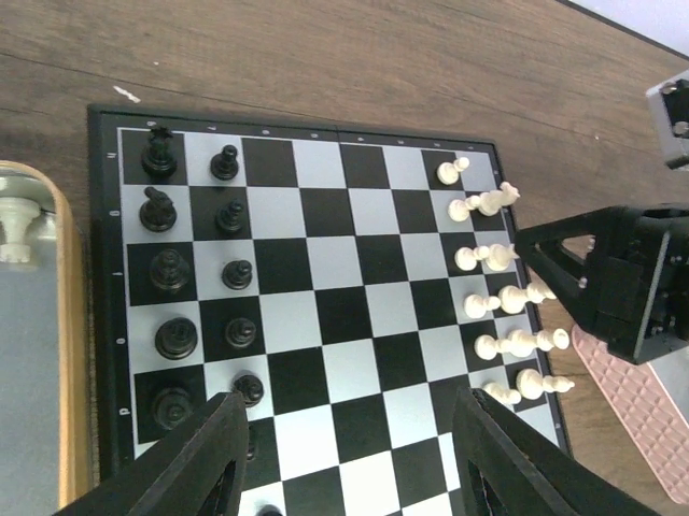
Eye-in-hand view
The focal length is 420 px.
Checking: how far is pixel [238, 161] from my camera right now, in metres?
0.24 m
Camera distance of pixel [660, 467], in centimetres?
33 cm
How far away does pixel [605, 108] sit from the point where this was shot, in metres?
0.45 m
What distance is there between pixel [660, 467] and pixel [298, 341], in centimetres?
32 cm
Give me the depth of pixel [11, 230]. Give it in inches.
7 in
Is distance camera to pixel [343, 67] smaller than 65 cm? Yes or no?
yes
